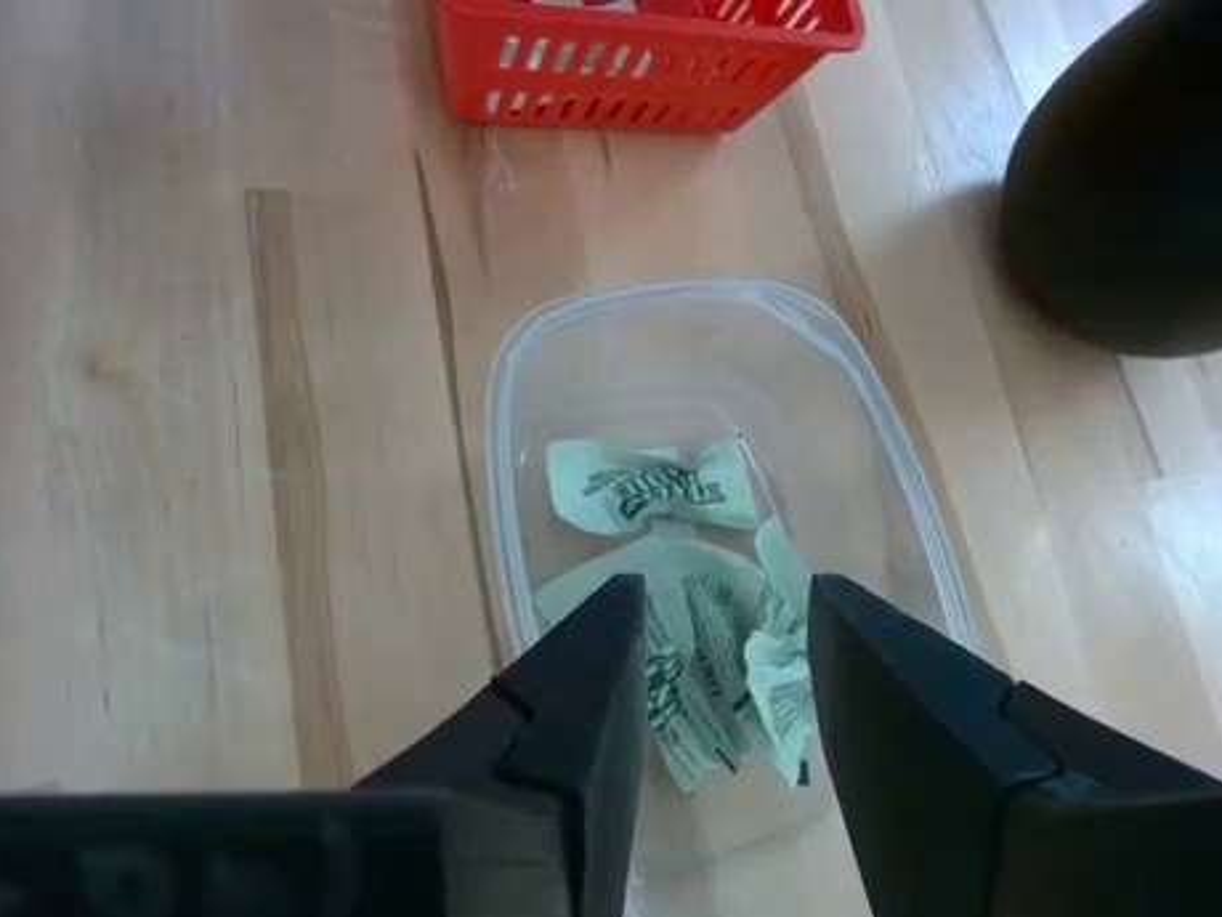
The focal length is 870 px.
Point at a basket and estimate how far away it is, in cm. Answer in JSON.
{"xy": [678, 70], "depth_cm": 22.8}
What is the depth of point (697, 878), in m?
0.203
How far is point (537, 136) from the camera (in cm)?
25.0
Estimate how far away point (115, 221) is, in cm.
20.5
